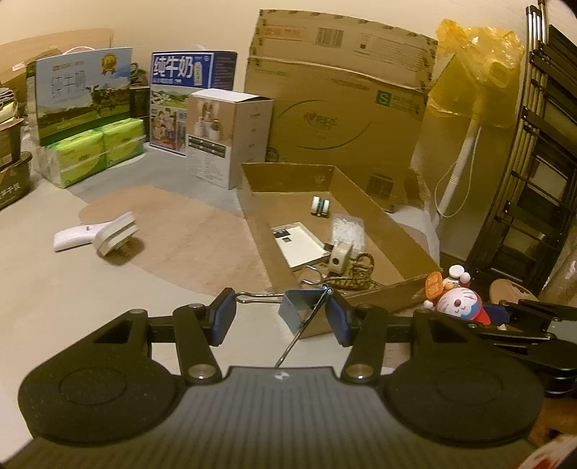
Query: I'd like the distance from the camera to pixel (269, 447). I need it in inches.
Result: About 1.5 in
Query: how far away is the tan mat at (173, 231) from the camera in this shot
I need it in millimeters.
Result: About 404 mm
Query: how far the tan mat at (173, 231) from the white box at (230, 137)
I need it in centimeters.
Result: About 20.5 cm
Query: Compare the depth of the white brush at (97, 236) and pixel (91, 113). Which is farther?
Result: Pixel (91, 113)
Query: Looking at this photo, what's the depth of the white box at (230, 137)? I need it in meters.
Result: About 0.478 m
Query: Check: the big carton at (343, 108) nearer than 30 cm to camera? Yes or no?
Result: No
